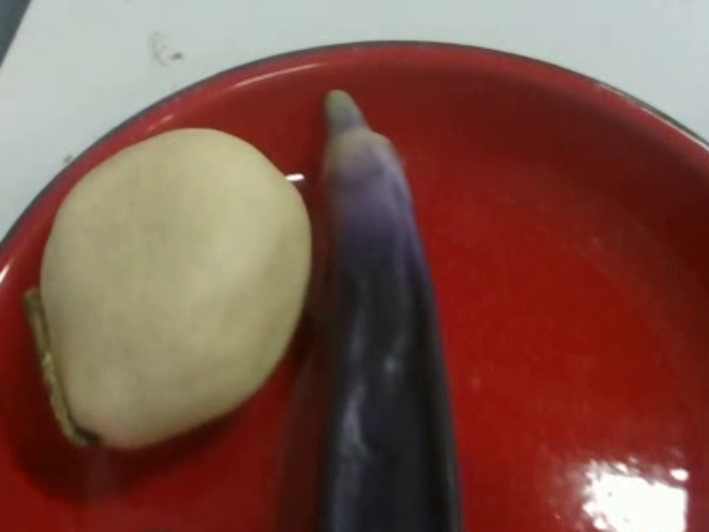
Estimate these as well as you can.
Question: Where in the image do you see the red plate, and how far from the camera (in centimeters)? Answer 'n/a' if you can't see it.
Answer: x=549, y=257, 30.5cm

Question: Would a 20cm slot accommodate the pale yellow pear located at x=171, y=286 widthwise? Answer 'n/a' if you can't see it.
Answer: Yes.

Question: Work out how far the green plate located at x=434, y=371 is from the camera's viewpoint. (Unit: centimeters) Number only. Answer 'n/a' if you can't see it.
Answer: n/a

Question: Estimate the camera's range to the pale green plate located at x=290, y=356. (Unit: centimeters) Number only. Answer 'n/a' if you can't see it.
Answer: n/a

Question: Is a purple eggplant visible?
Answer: Yes.

